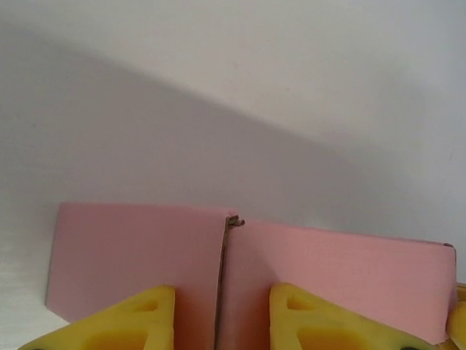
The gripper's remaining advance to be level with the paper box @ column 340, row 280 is 1.1 cm.
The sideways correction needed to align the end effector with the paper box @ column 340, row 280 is 3.1 cm to the right.
